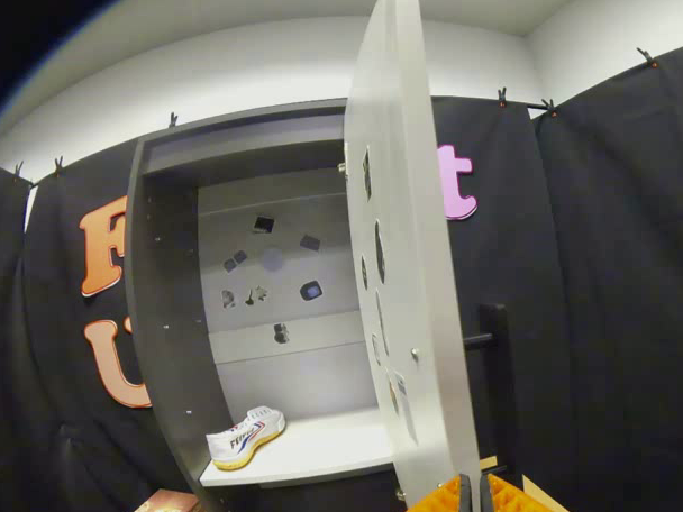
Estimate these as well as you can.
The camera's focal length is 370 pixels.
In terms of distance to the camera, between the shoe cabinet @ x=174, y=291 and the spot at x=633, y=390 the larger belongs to the spot at x=633, y=390.
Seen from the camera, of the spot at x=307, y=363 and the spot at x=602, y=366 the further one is the spot at x=602, y=366.
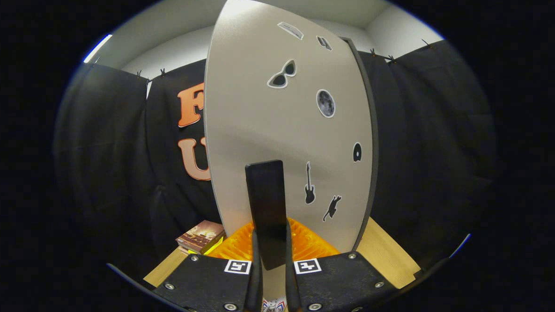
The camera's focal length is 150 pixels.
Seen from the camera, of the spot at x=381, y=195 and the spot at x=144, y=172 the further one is the spot at x=381, y=195.
